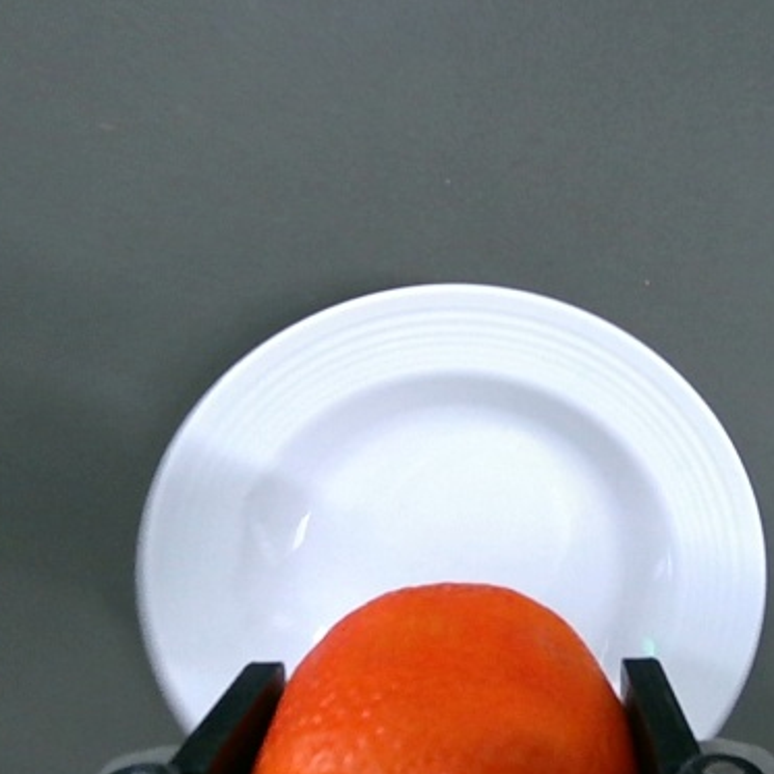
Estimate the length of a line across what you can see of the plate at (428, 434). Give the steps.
Real span ≈ 20.6 cm
Edges: (149, 503), (759, 513)
Span in the image = √((759 − 149)² + (513 − 503)²) = 610 px
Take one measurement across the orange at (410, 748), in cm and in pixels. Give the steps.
Real span ≈ 5.7 cm
Edges: (262, 748), (631, 748)
Span in the image = 631 − 262 = 369 px
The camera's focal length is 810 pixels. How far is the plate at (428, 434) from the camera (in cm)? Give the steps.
Depth = focal length × real span ÷ span in the image = 810 × 20.6 ÷ 610 = 27.4 cm
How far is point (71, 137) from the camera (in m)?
0.274
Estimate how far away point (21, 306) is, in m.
0.286
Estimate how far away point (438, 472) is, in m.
0.291
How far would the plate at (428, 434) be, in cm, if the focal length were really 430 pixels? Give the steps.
Depth = focal length × real span ÷ span in the image = 430 × 20.6 ÷ 610 = 14.5 cm
